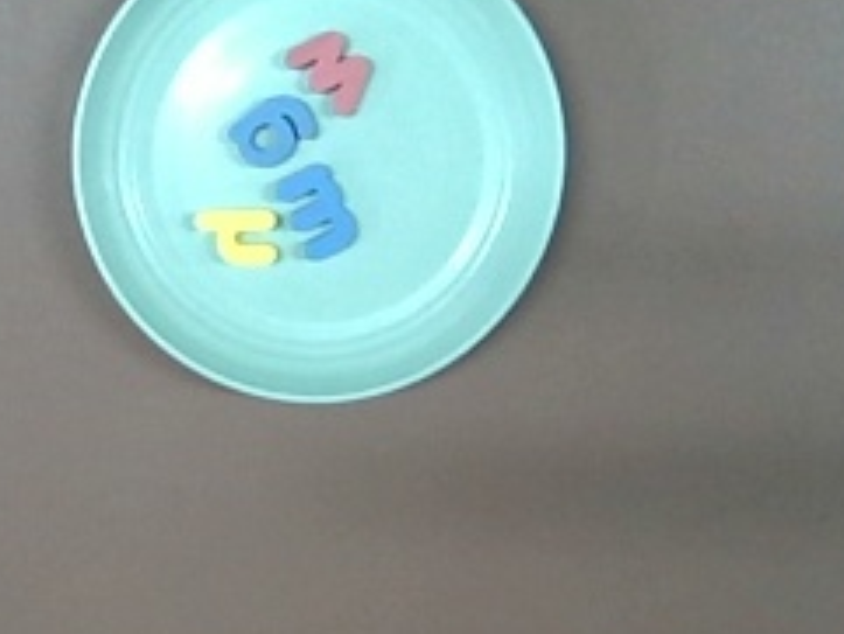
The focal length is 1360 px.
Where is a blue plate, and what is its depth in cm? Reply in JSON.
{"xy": [320, 131], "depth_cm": 56.8}
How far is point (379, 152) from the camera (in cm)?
56.9
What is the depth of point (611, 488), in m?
0.601
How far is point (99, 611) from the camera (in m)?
0.624
